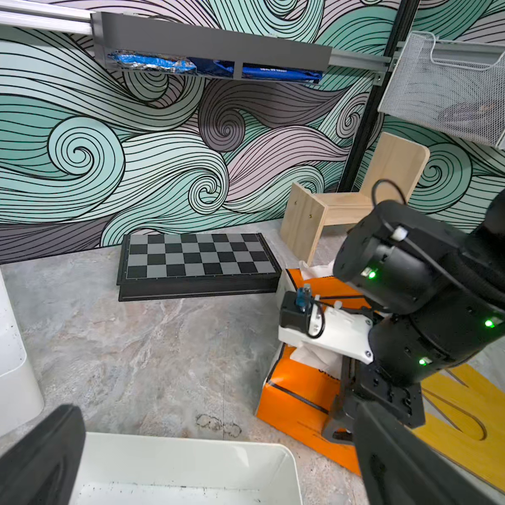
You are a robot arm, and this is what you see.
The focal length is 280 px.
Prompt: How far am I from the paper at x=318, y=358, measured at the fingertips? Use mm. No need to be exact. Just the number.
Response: 270

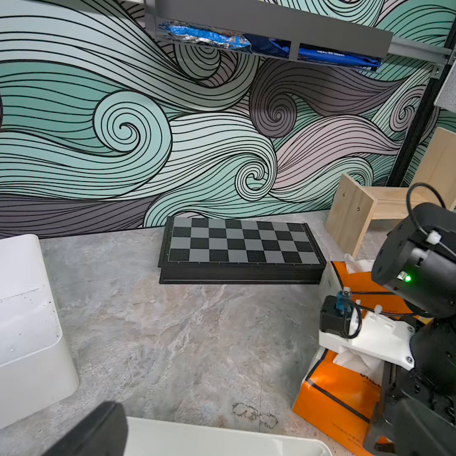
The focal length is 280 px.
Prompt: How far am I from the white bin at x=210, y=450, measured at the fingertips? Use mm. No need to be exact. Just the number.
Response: 214

